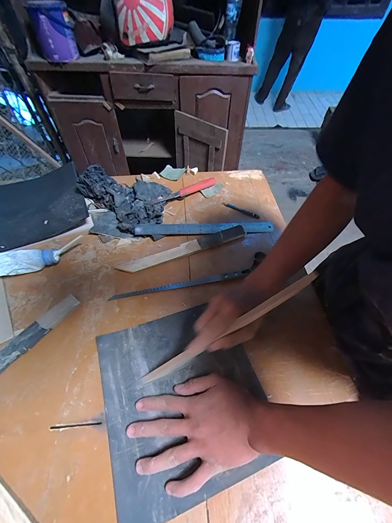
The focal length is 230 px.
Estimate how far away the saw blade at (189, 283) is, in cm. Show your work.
Edges: (109, 299), (264, 254)
Physical span ≈ 32.1 cm
Span in pixels = √((264 − 109)² + (299 − 254)²) = 161 px
Distance = focal length × physical span ÷ span in pixels = 230 × 32.1 ÷ 161 = 45.9 cm
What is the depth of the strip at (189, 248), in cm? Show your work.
Edges: (118, 270), (244, 230)
Physical span ≈ 29.1 cm
Span in pixels = √((244 − 118)² + (270 − 230)²) = 132 px
Distance = focal length × physical span ÷ span in pixels = 230 × 29.1 ÷ 132 = 50.7 cm
